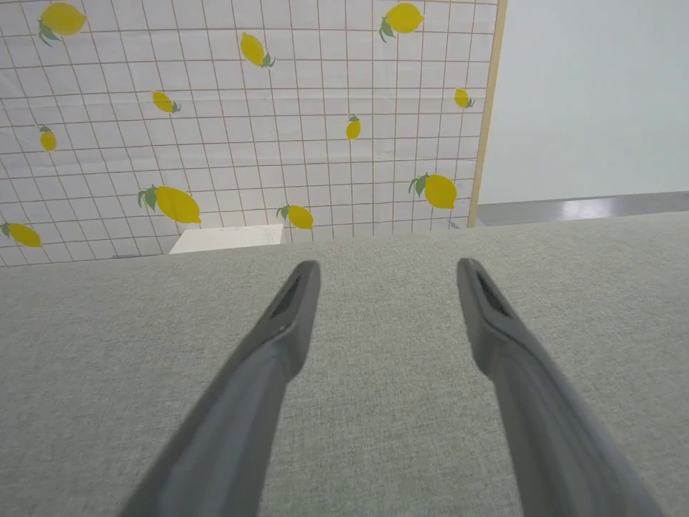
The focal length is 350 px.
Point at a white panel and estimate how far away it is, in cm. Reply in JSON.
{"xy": [636, 94], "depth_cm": 98.8}
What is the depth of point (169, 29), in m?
0.607
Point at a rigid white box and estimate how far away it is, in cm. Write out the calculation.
Location: (227, 236)
Edges: (176, 242), (283, 232)
Span in pixels = sqrt((283 - 176)^2 + (242 - 232)^2) = 107 px
Actual span ≈ 23.1 cm
Distance = focal length * actual span / span in pixels = 350 * 23.1 / 107 = 75.6 cm
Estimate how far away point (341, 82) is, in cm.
69.6
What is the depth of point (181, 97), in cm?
66.5
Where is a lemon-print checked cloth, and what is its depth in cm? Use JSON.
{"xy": [206, 108], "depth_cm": 68.2}
